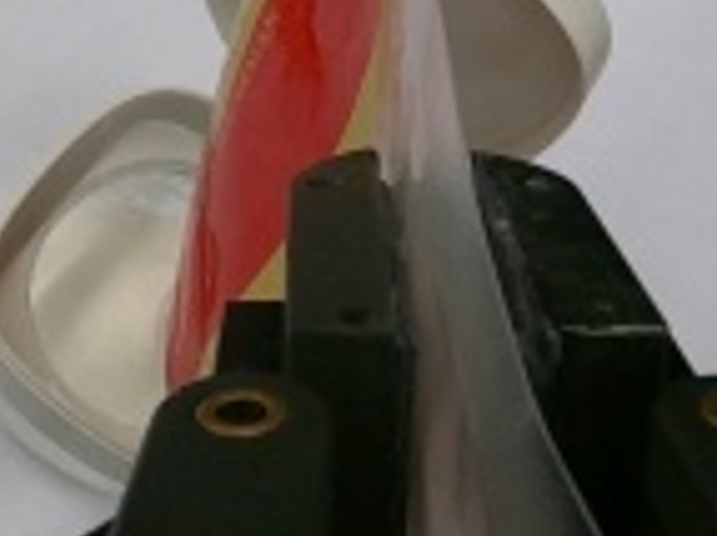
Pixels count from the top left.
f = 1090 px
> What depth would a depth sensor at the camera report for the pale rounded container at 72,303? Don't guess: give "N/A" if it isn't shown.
12.4 inches
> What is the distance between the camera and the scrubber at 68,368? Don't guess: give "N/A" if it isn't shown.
N/A
